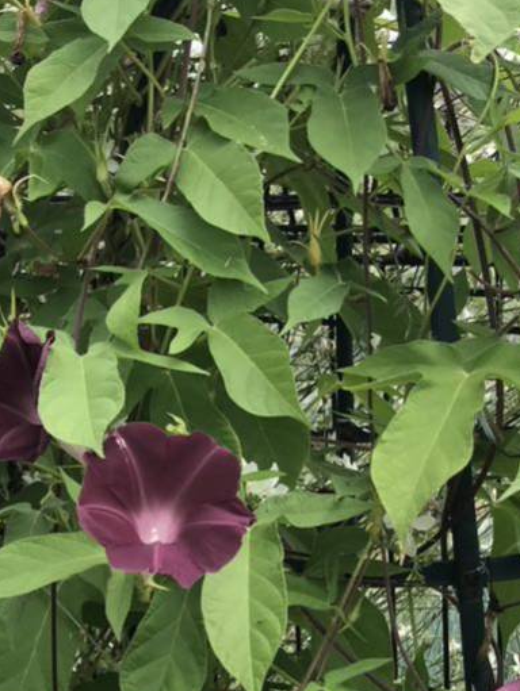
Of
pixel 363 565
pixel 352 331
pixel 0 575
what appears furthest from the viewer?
pixel 352 331

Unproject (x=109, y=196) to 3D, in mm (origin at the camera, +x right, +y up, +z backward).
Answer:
(-91, 89, -886)

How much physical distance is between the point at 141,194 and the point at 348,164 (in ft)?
0.41

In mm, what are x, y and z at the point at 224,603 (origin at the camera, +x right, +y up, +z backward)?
(-18, -128, -713)

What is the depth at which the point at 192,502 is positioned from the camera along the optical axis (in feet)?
2.38

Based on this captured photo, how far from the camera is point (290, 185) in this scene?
1.03m

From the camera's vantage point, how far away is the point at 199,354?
0.88 meters

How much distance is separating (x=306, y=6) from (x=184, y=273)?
20 centimetres

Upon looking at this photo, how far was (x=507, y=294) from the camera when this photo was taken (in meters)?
1.00

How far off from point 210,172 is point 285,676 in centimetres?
33

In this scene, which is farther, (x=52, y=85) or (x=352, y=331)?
(x=352, y=331)

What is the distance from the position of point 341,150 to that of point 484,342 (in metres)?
0.14

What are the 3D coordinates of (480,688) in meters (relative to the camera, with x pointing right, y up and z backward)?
(0.14, -0.22, -0.91)

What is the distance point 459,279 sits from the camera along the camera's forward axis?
0.98m

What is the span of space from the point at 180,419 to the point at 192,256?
92mm

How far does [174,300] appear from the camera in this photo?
36.0 inches

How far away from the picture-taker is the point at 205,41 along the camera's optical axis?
901 mm

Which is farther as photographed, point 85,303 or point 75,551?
point 85,303

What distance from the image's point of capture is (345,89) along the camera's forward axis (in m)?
0.89

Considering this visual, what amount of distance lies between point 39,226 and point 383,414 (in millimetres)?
266

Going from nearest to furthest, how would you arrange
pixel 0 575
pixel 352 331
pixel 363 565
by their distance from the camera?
pixel 0 575 → pixel 363 565 → pixel 352 331

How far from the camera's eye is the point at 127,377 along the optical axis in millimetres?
849

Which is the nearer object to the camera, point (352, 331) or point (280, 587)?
point (280, 587)
